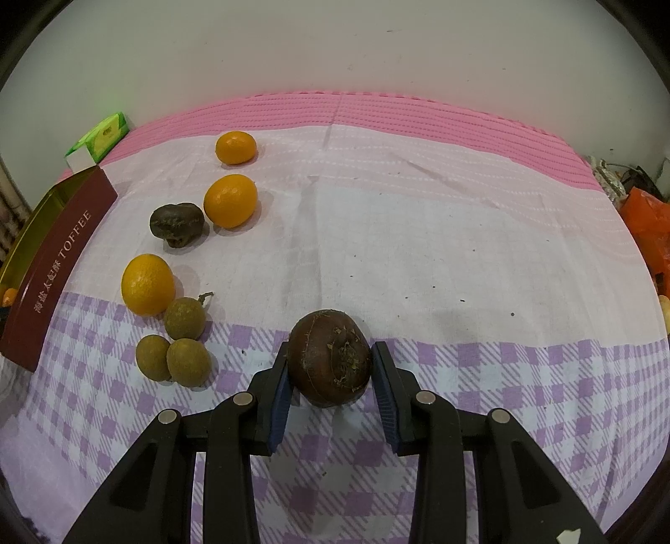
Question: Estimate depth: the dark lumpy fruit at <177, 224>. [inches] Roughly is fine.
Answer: Around 6 in.

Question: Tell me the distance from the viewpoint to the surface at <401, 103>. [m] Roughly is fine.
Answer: Its depth is about 0.31 m.

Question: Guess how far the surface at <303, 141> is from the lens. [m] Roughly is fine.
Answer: 0.24 m, roughly.

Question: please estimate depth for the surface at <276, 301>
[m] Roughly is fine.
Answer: It's about 0.14 m away.

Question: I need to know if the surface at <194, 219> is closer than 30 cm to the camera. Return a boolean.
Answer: true

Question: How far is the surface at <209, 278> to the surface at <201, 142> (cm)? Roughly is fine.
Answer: Roughly 23 cm.

